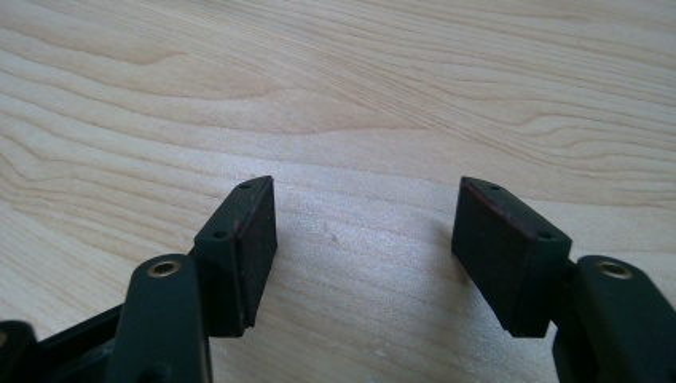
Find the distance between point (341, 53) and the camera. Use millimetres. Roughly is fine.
153 millimeters
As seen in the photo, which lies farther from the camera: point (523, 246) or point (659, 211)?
Point (659, 211)
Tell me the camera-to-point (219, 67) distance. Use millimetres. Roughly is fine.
147 millimeters
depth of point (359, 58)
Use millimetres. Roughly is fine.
152 millimeters
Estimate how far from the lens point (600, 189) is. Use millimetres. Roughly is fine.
121 millimeters
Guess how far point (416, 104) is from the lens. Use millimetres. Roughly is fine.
139 millimeters
